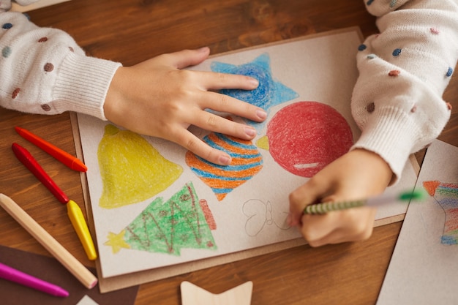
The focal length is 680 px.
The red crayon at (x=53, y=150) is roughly 0.9 cm across.
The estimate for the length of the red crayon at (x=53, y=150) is 8.1 cm.
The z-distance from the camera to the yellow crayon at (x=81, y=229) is 62.1 cm.
